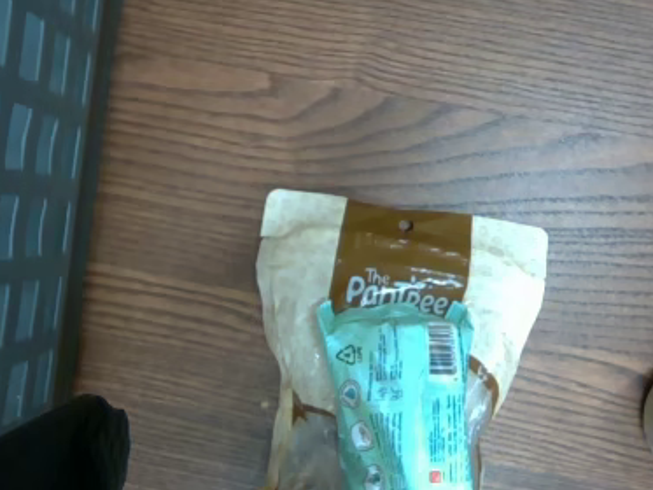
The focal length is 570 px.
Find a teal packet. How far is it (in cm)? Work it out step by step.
Position in the image: (396, 347)
Opposite edges: (337, 423), (464, 419)
Apparent size = √((464 − 337)² + (423 − 419)²) = 127 px
Physical size ≈ 6.0 cm
Distance from the camera = focal length × physical size / apparent size = 570 × 6.0 / 127 = 26.9 cm
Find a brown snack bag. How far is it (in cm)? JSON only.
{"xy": [358, 254], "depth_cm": 29.2}
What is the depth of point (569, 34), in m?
0.32
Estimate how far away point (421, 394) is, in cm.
26.6
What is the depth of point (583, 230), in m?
0.31
